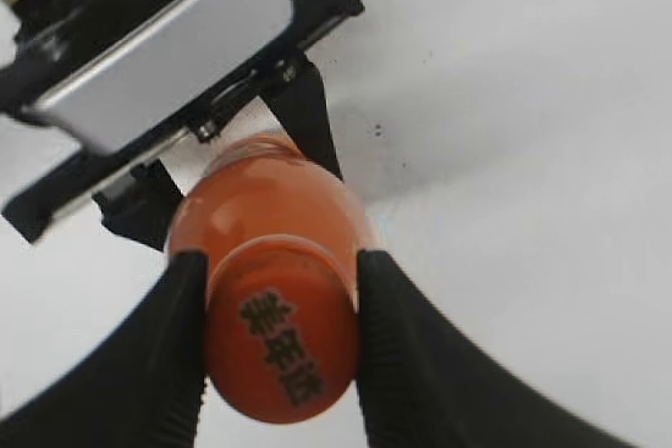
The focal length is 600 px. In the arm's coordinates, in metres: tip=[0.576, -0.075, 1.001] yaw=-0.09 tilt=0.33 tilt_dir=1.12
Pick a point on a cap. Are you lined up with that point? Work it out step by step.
Cap: at (281, 349)
Going straight down, the gripper lands at: (284, 299)
Error right in the image ≈ -0.002 m
Error up in the image ≈ -0.005 m
Image right, in the arm's axes = (cos(yaw), sin(yaw)) = (cos(-0.09), sin(-0.09)) = (0.996, -0.090)
Image up, in the arm's axes = (-sin(yaw), cos(yaw)) = (0.090, 0.996)
Move = error right · image right + error up · image up = -0.002 · (0.996, -0.090) + (-0.005) · (0.090, 0.996) = (-0.002, -0.005) m
Goal = tip + move = (0.576, -0.075) + (-0.002, -0.005) = (0.574, -0.080) m
Distance to move = √((-0.002)² + (-0.005)²) = 0.005 m
Lined up (within 0.02 m)? 0.005 < 0.02, so yes
